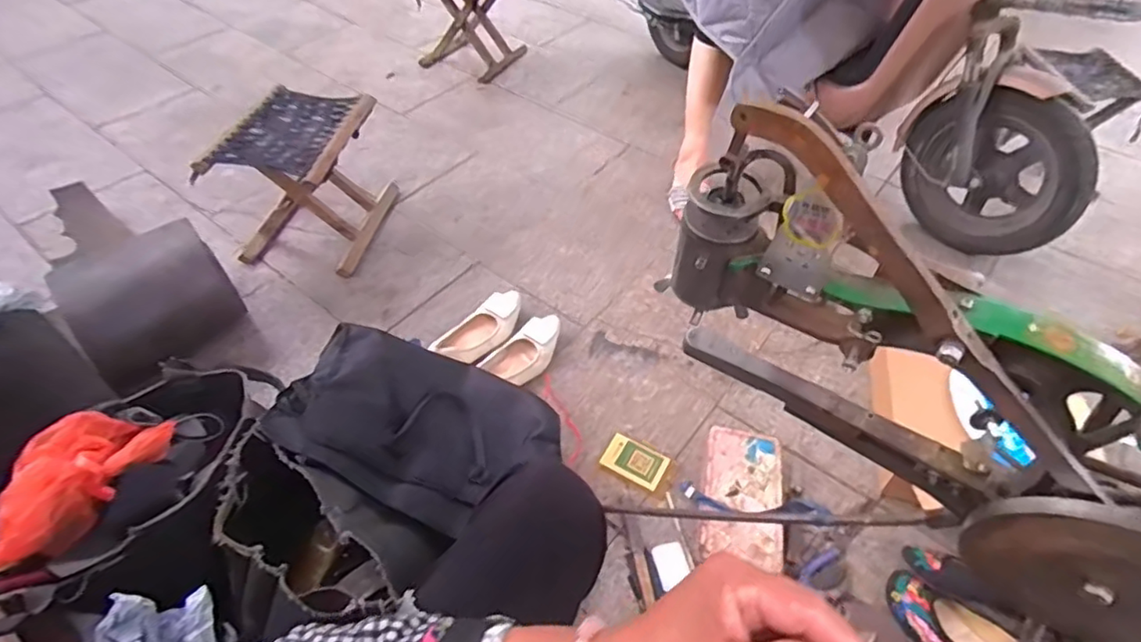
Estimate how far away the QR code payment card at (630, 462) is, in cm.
100.3
